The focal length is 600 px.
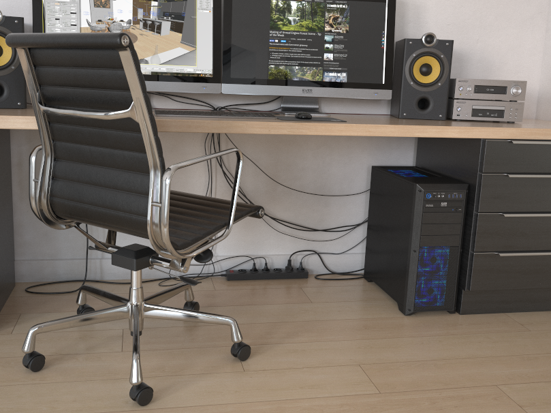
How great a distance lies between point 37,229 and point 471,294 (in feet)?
5.92

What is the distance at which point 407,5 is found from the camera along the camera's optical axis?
2.68 meters

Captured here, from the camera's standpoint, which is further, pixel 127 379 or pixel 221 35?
pixel 221 35

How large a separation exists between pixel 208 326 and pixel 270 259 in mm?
646

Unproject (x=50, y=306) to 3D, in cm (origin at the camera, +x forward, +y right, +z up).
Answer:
(232, -87, -38)

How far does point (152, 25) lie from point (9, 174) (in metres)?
0.82

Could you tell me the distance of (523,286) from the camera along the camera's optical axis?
7.94 feet

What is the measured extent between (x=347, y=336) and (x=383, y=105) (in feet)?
3.66

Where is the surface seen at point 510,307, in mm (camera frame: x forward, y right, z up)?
(2480, 948, -408)

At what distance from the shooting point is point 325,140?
2.73 meters

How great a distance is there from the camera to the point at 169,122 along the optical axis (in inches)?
77.9

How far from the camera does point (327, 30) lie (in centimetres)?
247

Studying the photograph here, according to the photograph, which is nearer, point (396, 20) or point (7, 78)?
point (7, 78)

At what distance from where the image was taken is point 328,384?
1839mm

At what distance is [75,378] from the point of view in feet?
5.87

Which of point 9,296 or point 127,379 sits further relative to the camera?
point 9,296

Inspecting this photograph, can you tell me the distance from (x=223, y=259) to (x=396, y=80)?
110 centimetres

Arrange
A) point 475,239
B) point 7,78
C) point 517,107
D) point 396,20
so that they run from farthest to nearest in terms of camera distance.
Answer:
1. point 396,20
2. point 517,107
3. point 475,239
4. point 7,78

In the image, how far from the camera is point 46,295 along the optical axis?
2422mm

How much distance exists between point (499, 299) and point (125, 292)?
1.52 m

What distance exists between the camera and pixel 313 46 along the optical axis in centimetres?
247

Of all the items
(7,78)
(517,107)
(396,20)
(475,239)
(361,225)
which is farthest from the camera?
(361,225)

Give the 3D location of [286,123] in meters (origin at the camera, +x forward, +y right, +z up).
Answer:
(2.07, 0.04, 0.29)
